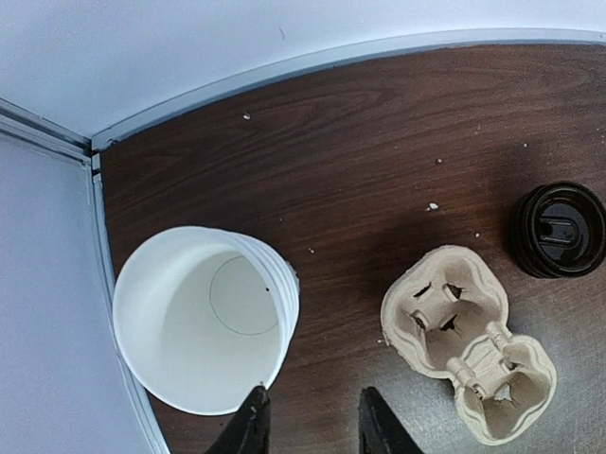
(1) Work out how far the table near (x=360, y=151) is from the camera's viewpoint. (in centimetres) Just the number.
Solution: 30.7
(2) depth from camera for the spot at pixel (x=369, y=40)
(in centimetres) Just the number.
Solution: 31.7
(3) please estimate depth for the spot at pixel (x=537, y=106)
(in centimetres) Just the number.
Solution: 29.2
